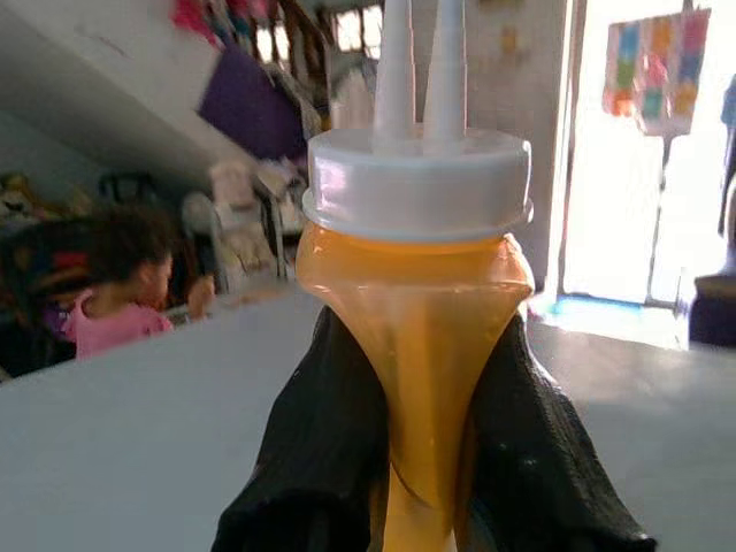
1. How far from the camera would you say the white cap at pixel (416, 185) is, in mm?
59
2. From this vantage point, how far off is the surface at (518, 265), in mm?
64
3. Depth of the surface at (484, 243) from the viewer, in mm?
64
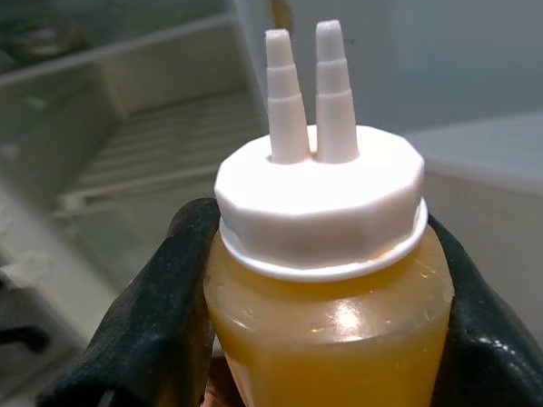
4. How far from the camera would you say the surface at (442, 320) is, in mm?
57
5. From this vantage point, how far off is the orange sauce bottle at pixel (329, 306), in mm?
56
6. Depth of the surface at (336, 152) from the viewer, in mm?
61
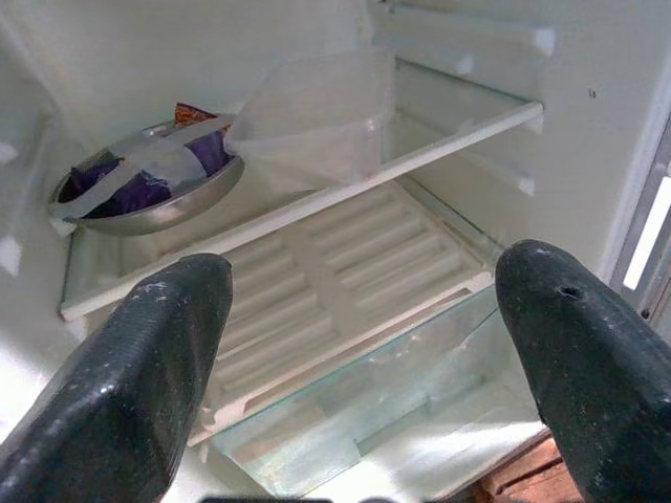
7. How far from the camera would you say the metal bowl at pixel (146, 184) is, in mm?
317
8. From this vantage point, how far off is the surface at (53, 208), in mm?
317
9. Depth of the surface at (334, 83) from the viewer, in mm?
355
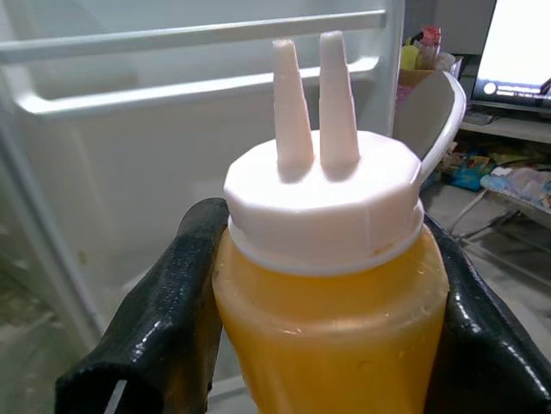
10. How far from the camera would you say the yellow sauce bottle at pixel (331, 293) is, in mm?
57
11. From this vantage point, how far off is the surface at (325, 110), in mm?
61
12. Depth of the surface at (214, 254) from the viewer, in mm?
68
